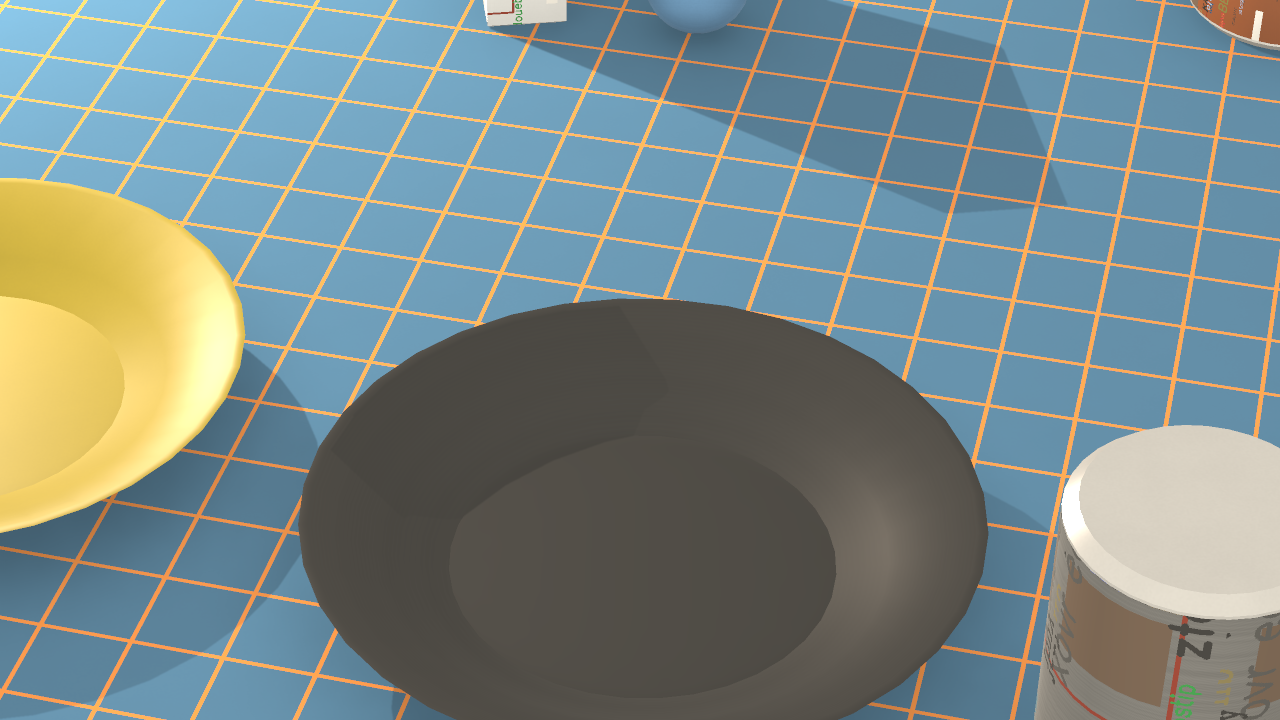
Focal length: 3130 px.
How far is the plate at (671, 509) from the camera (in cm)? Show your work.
Real size ≈ 20.5 cm
Endpoints: (300, 509), (985, 509)
Apparent size = 985 - 300 = 685 px
Depth = focal length · real size / apparent size = 3130 · 20.5 / 685 = 93.7 cm
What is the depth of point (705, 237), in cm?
108.3
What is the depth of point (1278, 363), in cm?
103.2
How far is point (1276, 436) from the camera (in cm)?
100.3
